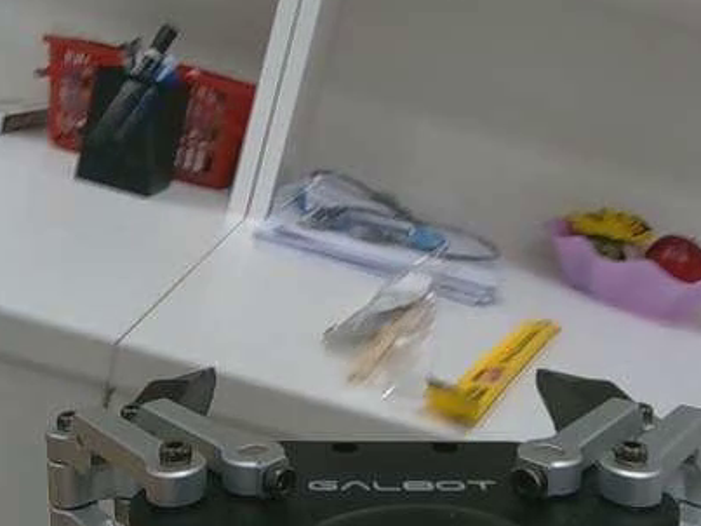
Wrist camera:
(1) Checking: how far is the black pen holder seen at (131, 124) from my camera right now?
Solution: 61.7 centimeters
(2) Distance from the black pen holder seen at (131, 124) to the surface at (399, 16)?
Solution: 37.2 centimeters
(3) farther from camera: the surface at (399, 16) or the surface at (119, 108)?
Solution: the surface at (399, 16)
